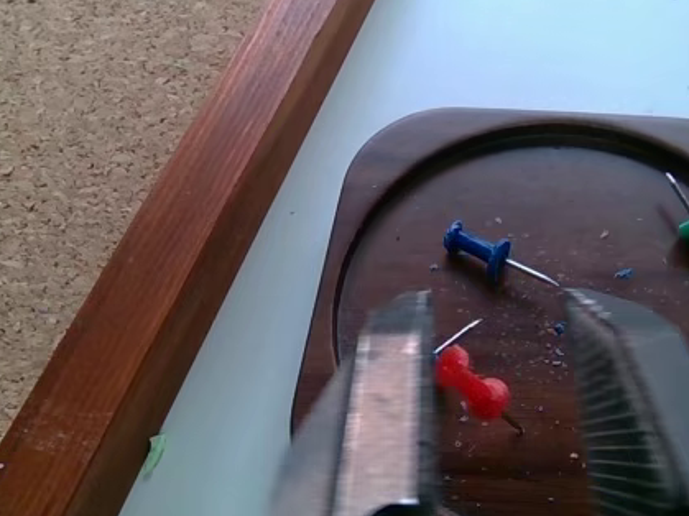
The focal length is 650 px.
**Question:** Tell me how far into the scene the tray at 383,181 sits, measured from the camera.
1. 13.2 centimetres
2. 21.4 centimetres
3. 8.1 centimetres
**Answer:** 1

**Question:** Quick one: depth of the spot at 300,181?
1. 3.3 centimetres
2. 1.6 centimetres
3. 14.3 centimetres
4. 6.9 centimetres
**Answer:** 3

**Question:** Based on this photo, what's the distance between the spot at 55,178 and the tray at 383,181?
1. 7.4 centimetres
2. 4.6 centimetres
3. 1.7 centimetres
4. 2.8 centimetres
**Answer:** 1

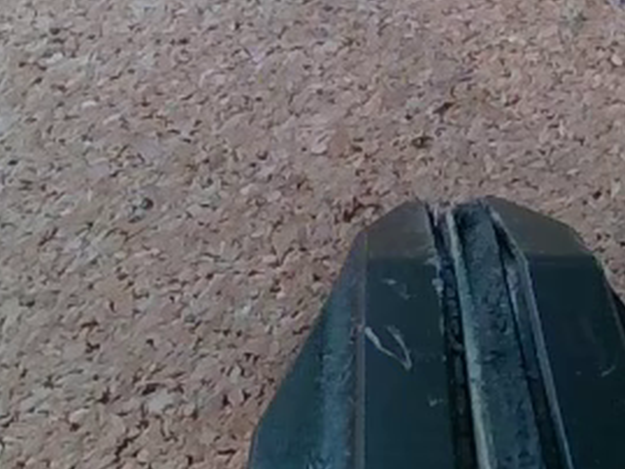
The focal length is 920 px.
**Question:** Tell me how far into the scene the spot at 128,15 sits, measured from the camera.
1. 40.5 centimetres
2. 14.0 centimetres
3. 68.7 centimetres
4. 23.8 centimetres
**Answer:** 2

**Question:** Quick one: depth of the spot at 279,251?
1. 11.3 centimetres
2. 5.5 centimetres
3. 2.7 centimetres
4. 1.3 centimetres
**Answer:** 1

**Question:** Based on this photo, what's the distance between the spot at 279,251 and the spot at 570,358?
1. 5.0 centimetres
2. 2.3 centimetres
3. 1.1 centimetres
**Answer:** 1

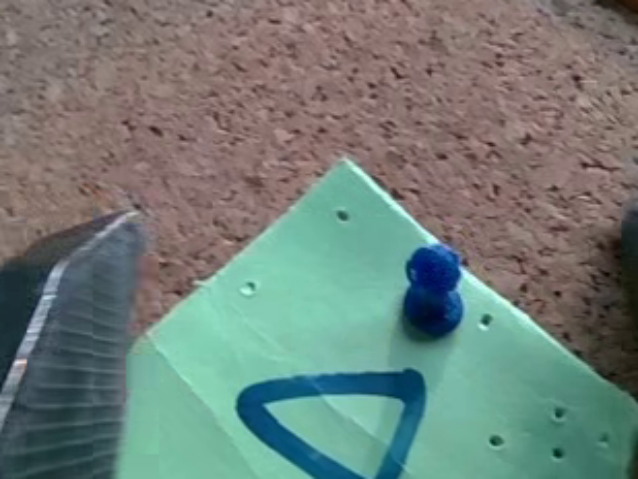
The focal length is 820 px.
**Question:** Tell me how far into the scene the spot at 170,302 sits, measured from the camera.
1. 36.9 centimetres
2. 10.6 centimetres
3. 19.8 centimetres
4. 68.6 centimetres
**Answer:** 2

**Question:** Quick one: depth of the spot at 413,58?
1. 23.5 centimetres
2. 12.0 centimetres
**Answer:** 2

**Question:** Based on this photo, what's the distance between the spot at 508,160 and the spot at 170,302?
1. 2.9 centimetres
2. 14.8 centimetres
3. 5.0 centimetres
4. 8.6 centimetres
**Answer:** 3

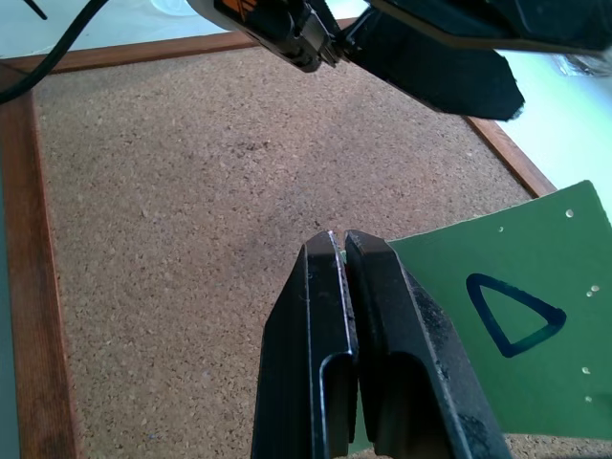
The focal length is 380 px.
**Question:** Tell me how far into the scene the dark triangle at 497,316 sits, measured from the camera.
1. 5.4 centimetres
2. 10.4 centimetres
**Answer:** 2

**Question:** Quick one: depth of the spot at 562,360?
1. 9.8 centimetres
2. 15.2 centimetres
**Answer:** 1

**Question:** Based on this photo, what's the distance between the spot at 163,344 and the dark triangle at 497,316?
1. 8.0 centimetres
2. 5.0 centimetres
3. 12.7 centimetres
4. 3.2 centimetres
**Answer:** 3

